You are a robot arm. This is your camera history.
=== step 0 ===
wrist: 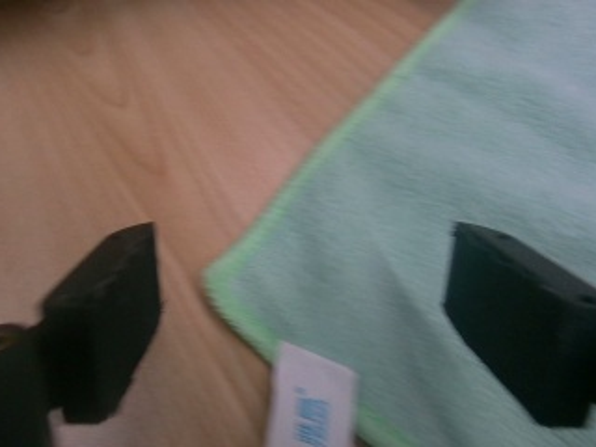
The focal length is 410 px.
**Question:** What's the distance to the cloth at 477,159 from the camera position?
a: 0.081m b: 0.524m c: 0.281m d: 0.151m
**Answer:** d

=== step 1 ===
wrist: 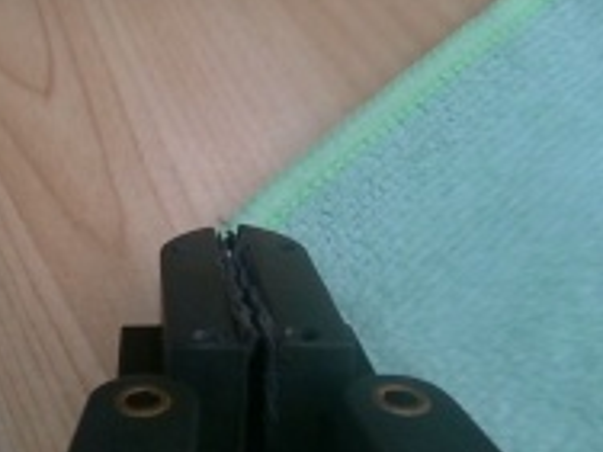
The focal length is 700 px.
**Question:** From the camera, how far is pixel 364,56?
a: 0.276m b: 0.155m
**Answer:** b

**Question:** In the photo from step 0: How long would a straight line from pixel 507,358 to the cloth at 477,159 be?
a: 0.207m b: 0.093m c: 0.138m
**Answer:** b

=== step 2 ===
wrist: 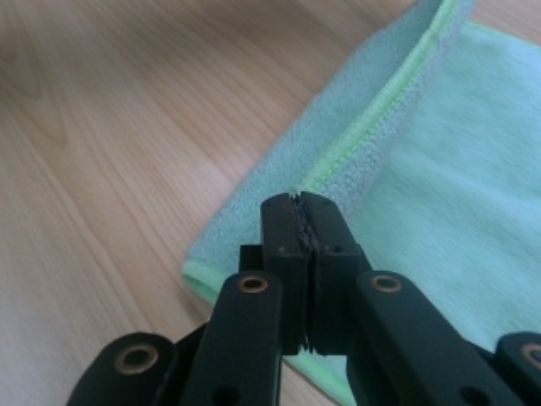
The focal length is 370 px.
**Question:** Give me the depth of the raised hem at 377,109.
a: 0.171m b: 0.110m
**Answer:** a

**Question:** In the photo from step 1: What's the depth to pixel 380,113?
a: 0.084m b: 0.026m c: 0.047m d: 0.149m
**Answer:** d

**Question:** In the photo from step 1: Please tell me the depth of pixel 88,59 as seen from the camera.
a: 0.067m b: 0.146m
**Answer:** b

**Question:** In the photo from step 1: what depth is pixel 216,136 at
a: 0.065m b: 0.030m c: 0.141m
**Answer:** c

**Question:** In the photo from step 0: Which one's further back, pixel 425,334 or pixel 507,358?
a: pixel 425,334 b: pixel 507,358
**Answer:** a

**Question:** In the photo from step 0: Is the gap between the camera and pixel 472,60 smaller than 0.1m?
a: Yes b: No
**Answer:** b

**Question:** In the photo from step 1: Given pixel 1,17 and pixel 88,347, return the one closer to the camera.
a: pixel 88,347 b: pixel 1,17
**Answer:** a

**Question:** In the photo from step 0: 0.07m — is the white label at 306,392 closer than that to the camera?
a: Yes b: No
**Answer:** b

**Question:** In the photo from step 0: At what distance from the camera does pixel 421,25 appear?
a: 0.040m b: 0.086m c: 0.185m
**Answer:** c

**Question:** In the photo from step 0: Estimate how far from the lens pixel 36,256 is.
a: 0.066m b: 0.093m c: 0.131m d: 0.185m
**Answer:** c

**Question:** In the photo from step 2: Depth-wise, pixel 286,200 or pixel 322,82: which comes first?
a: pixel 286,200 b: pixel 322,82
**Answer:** a

